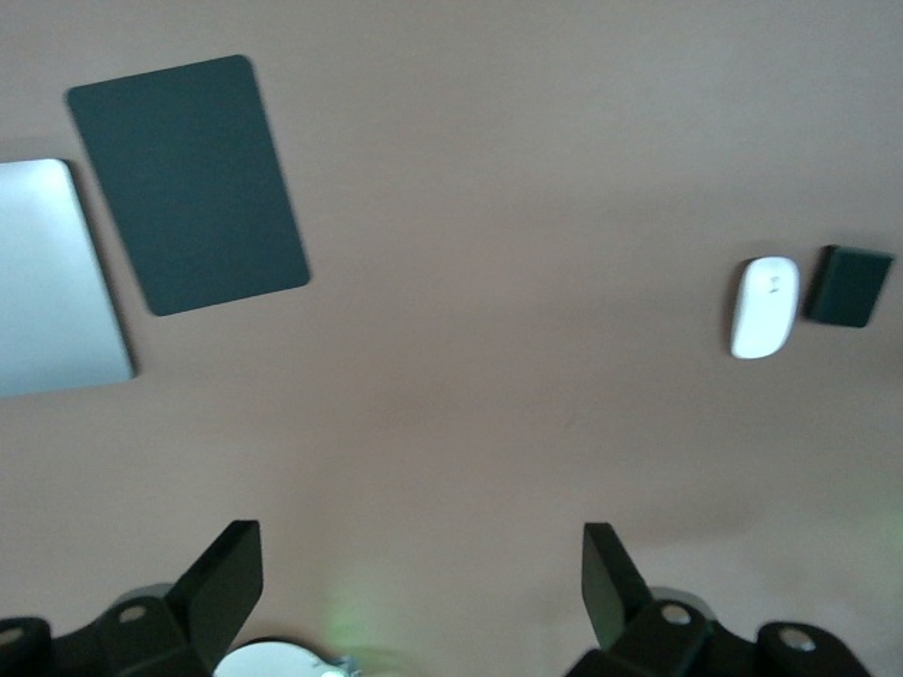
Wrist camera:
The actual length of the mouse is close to 11 centimeters.
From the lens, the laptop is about 50 centimeters away.
